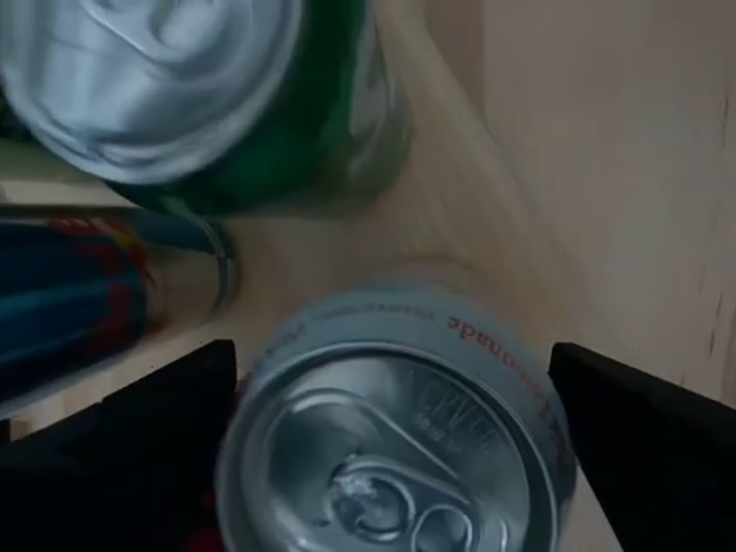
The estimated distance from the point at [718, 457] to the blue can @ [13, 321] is 127 mm.
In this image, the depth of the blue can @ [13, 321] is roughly 102 mm.
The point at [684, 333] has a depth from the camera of 219 mm.
